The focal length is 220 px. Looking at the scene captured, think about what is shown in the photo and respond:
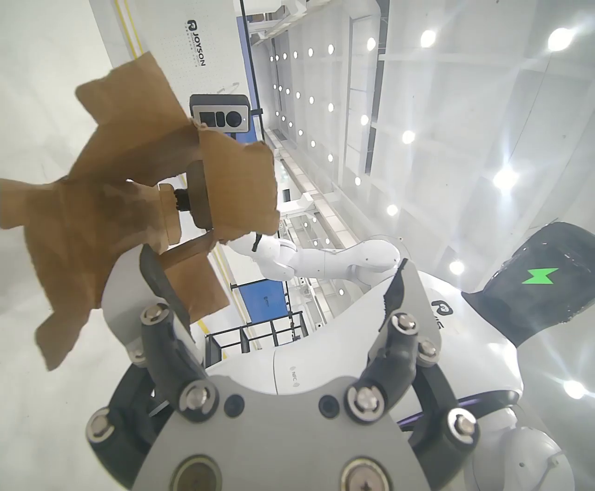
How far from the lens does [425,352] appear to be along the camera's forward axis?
0.245 feet

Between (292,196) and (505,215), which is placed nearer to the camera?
(505,215)

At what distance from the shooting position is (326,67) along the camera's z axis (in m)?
5.46

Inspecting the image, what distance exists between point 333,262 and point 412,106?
479.8cm

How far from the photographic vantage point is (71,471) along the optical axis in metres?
0.17

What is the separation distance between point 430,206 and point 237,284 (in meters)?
4.09

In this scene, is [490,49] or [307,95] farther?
[307,95]

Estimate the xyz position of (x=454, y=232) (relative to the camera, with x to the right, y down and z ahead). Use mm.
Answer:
(3146, -321, 3988)

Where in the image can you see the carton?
[93, 209]

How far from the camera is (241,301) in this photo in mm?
4143

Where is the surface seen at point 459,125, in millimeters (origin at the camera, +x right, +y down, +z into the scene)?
(2807, -1988, 3389)

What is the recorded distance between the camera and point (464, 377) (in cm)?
32.3

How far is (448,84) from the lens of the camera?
3305 millimetres

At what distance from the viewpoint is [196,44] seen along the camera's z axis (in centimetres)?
213.1

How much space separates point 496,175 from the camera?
10.433 feet

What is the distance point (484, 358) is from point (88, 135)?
2.333 ft

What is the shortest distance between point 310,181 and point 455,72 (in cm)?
454.8

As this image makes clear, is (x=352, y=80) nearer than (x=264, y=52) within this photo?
Yes
